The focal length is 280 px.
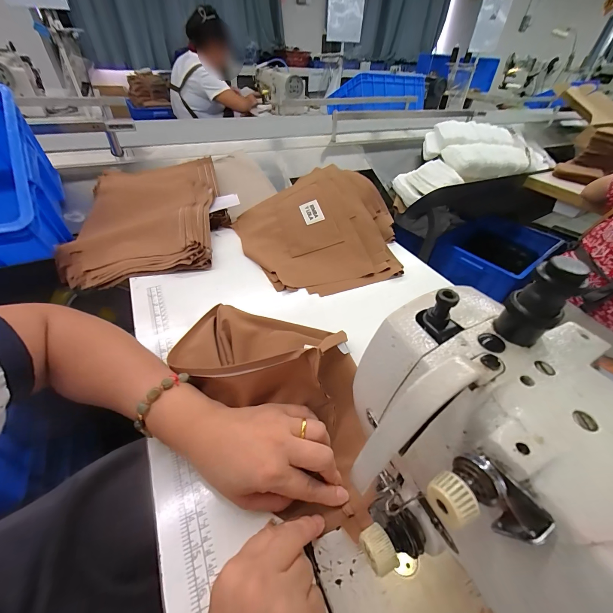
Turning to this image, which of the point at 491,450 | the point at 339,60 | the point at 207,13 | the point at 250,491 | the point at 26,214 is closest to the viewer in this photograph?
the point at 491,450

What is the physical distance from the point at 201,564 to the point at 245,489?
69 millimetres

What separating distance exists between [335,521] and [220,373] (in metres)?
0.175

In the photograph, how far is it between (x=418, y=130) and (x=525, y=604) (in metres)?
1.410

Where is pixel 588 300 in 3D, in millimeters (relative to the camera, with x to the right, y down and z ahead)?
(726, -16, 724)

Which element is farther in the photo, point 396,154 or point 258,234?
point 396,154

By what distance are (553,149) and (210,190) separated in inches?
71.94

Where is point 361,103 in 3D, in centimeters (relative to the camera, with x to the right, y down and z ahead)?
(27.4, -100.7, 139.5)

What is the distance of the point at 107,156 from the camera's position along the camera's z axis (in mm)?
772

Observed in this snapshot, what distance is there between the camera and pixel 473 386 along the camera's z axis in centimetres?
11.1

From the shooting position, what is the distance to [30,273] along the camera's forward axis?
516 mm

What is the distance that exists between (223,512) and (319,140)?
1095 millimetres

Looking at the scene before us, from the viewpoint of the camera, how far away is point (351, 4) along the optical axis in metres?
1.523

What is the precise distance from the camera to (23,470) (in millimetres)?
557

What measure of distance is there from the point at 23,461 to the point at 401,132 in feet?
4.997

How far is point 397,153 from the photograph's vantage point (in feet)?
3.669

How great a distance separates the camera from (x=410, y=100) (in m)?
1.448

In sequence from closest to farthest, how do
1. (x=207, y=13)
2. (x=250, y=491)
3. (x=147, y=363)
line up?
(x=250, y=491) → (x=147, y=363) → (x=207, y=13)

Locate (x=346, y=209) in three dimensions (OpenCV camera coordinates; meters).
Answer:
(0.083, -0.203, 0.588)

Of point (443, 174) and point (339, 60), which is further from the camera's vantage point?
point (339, 60)

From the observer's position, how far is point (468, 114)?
1251 millimetres

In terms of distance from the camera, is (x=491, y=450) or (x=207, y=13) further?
(x=207, y=13)

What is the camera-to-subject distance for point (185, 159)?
2.732 feet
